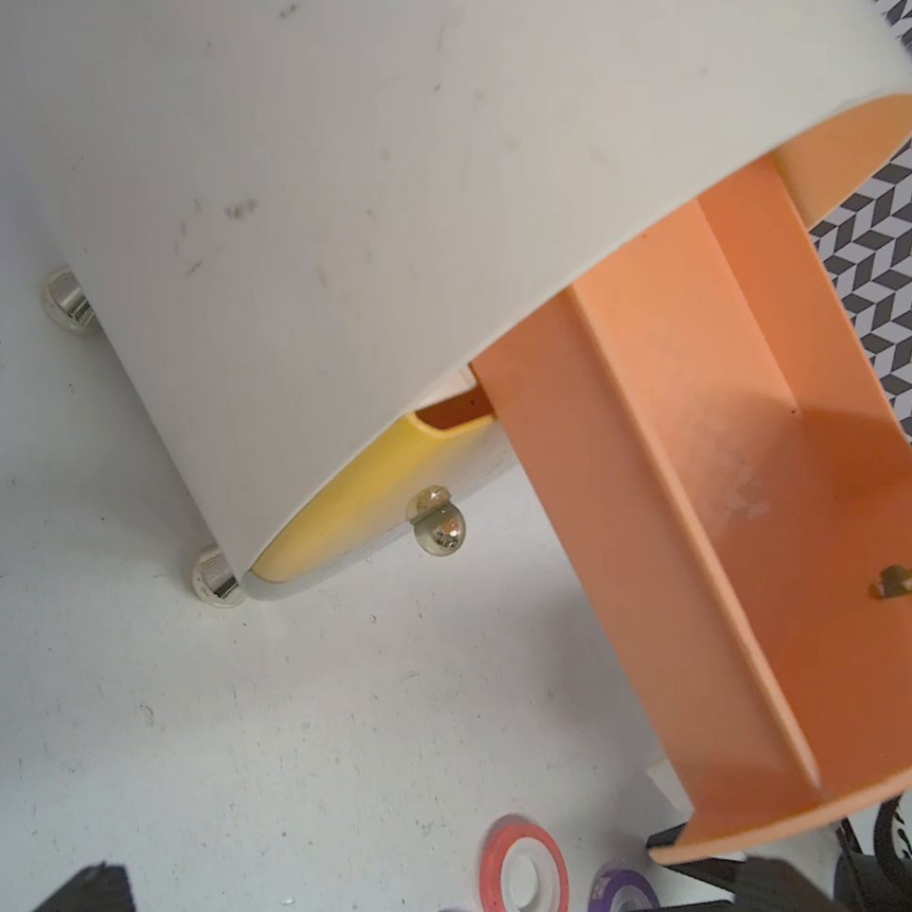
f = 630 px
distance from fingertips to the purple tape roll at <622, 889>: 329 millimetres
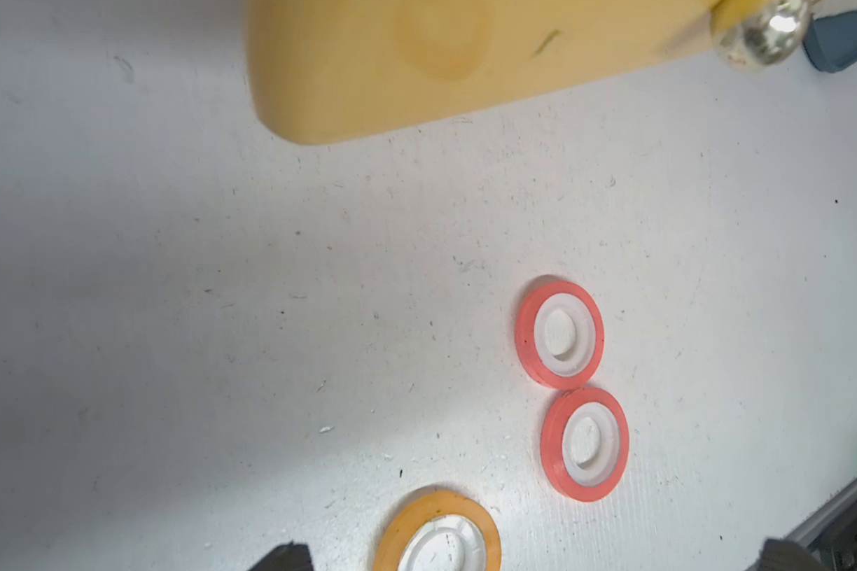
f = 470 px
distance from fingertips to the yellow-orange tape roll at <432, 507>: 117 millimetres
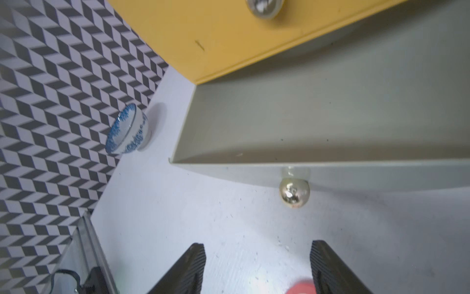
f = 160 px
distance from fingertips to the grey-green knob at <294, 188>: 42 millimetres
